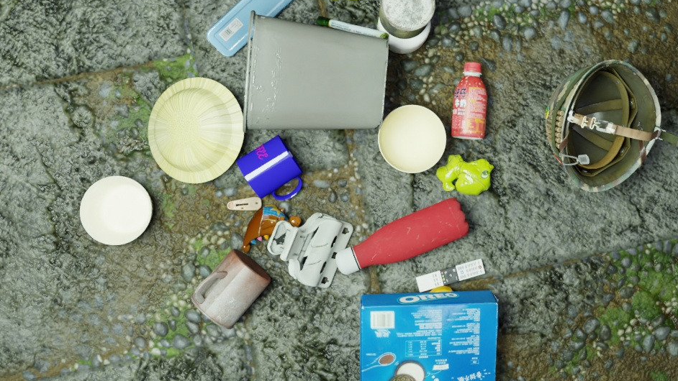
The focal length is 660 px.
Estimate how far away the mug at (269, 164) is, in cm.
115.6
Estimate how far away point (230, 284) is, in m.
1.064
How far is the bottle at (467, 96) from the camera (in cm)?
119.9
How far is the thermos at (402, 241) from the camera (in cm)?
116.6
